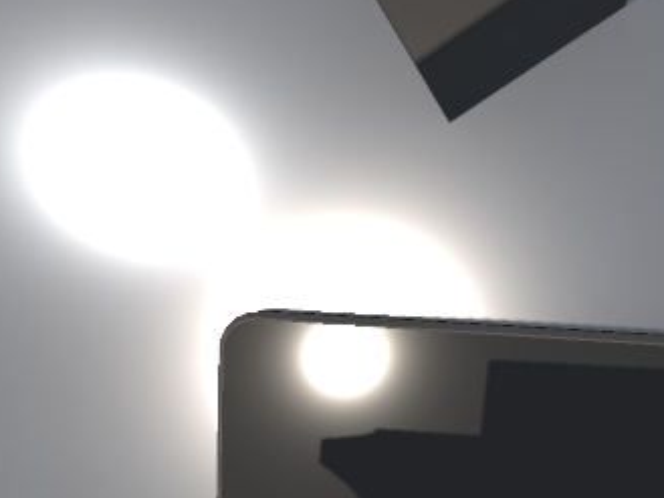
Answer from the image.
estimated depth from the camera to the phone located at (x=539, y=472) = 143 millimeters
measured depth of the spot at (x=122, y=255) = 185 millimeters
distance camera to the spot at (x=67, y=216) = 190 millimeters
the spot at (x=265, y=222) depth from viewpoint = 174 millimeters
